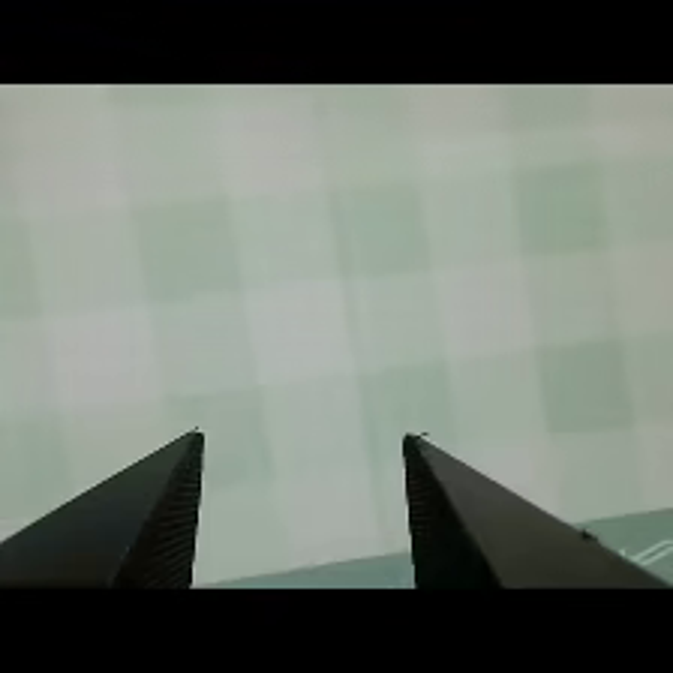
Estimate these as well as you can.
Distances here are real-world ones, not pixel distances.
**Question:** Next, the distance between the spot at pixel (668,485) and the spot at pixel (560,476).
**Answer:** roughly 5.1 centimeters

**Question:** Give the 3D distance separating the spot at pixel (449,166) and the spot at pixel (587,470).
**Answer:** roughly 14.5 centimeters

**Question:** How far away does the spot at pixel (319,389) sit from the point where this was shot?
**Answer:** roughly 29.9 centimeters

